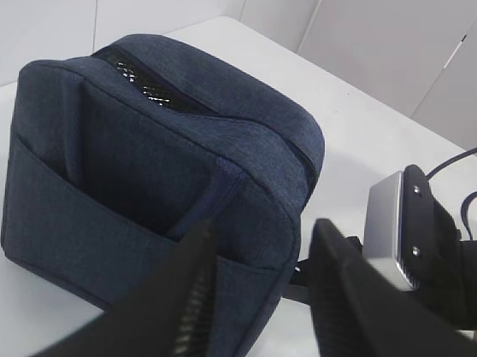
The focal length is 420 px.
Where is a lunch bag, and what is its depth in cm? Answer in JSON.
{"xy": [137, 169], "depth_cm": 27.3}
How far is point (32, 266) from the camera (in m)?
0.351
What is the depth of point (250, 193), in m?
0.238
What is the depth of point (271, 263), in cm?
26.8
